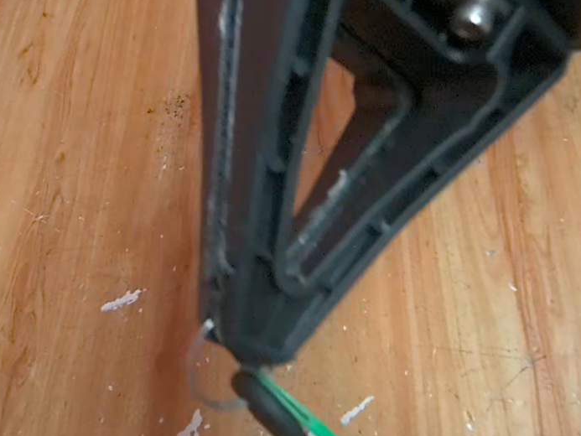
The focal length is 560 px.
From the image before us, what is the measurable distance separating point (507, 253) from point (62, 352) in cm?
26.4

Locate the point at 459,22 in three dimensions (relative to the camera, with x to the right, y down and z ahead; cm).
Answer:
(2.9, -3.2, 10.1)

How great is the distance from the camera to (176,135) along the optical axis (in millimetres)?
394

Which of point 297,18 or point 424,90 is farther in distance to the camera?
point 424,90

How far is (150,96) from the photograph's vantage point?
0.421 metres

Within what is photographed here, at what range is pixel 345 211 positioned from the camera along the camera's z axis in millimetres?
113

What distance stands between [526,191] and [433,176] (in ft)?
0.701

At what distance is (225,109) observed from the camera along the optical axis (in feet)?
0.320

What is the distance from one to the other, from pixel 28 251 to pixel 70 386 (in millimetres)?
108

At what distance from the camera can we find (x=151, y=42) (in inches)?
17.65

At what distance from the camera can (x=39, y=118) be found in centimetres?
44.9

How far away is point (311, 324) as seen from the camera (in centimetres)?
10.5

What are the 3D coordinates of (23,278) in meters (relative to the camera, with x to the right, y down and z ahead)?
(-0.188, 0.040, 0.380)

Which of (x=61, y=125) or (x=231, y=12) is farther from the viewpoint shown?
(x=61, y=125)

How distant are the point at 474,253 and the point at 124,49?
315 mm

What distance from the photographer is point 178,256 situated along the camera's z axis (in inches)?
13.76

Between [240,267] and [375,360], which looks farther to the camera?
[375,360]

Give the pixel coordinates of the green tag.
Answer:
(324, 433)
